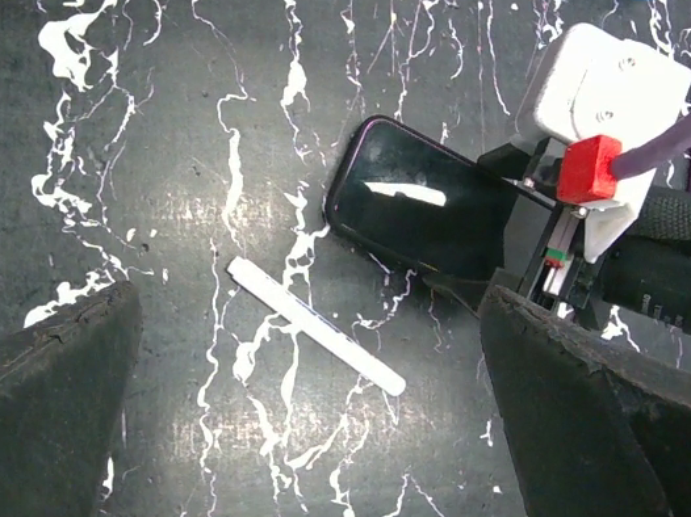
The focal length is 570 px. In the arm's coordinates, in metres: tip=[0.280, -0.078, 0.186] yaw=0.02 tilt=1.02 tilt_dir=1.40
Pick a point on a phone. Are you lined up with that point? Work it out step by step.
Phone: at (419, 205)
Spot straight below the gripper: (220, 293)
Error right in the picture ~ 0.115 m
Error up in the picture ~ 0.053 m
Picture right, in the arm's axes = (cos(yaw), sin(yaw)) = (cos(0.02), sin(0.02)) = (1.000, 0.020)
Picture up, in the arm's axes = (-sin(yaw), cos(yaw)) = (-0.020, 1.000)
Move = error right * picture right + error up * picture up = 0.115 * (1.000, 0.020) + 0.053 * (-0.020, 1.000) = (0.114, 0.055) m
Target = tip + move = (0.280, -0.078) + (0.114, 0.055) = (0.394, -0.023) m
Length of the move = sqrt(0.114**2 + 0.055**2) = 0.127 m
Lined up (within 0.02 m)? 0.127 >= 0.02, so no
